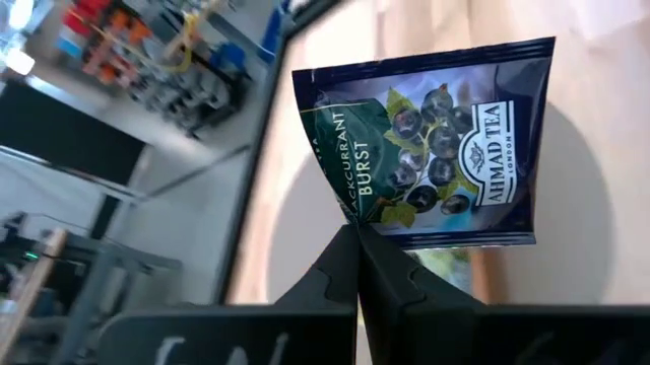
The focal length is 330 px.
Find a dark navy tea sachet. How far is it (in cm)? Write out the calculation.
Position in the image: (423, 122)
Endpoints: (323, 169), (540, 140)
Span in the image = sqrt((540 - 323)^2 + (169 - 140)^2) = 219 px
Real span ≈ 6.6 cm
Distance from the camera = focal length * real span / span in the image = 330 * 6.6 / 219 = 9.9 cm
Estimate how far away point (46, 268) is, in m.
2.013
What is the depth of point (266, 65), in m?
2.963
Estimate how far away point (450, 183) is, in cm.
10.4
